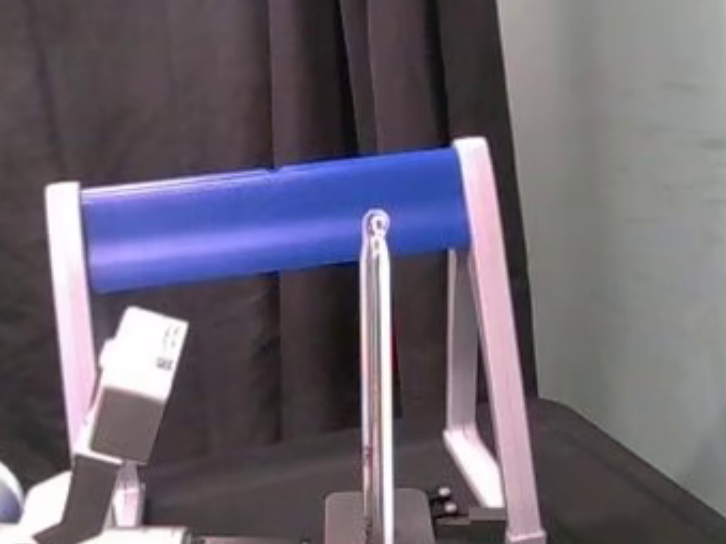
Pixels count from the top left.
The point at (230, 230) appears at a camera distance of 56.0 centimetres.
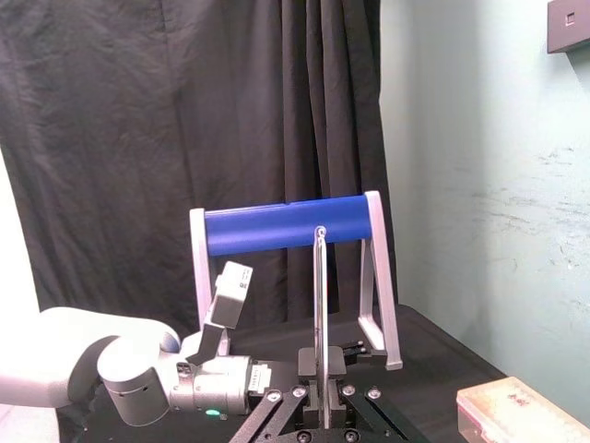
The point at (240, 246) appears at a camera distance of 55.7 centimetres.
